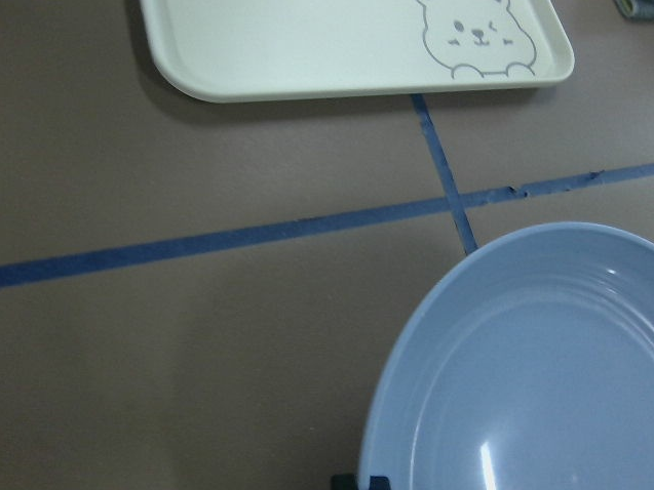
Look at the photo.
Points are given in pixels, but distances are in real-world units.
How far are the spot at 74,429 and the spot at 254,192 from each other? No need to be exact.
13 centimeters
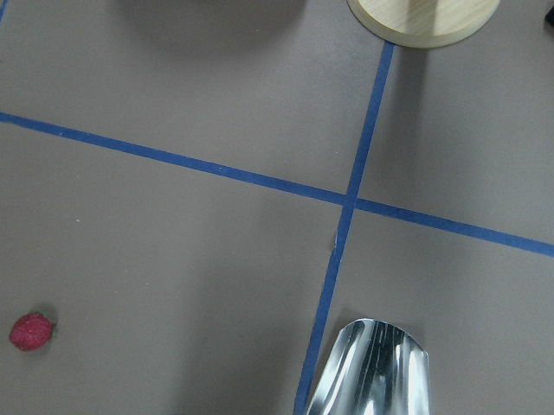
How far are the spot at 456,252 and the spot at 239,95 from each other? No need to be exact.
24 centimeters
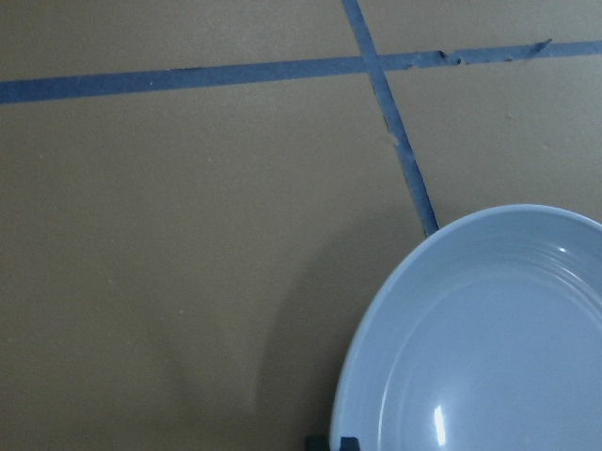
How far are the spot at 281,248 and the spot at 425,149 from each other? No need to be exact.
10 centimeters
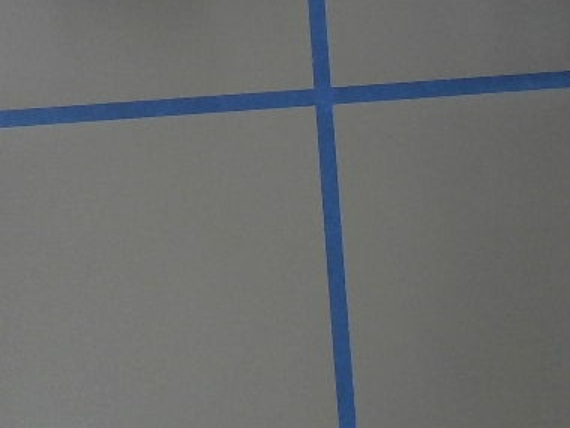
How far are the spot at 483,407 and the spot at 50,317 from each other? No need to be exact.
25 centimeters
